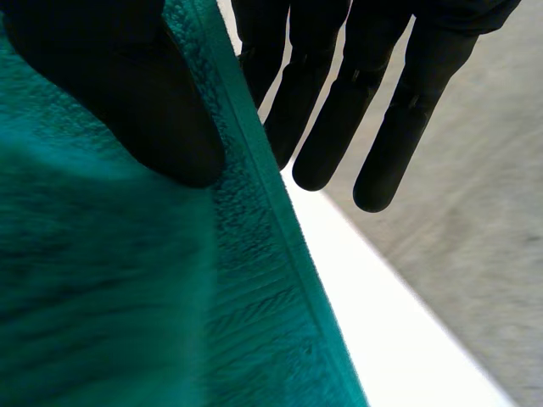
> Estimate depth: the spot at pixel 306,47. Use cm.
about 13.6 centimeters
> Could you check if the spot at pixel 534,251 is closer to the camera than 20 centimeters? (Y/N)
N
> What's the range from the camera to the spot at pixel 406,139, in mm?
about 129 millimeters
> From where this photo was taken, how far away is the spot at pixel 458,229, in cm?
about 44.4 centimeters
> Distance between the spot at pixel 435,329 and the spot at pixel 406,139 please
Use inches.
about 15.3 inches
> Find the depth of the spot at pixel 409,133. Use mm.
about 129 millimeters
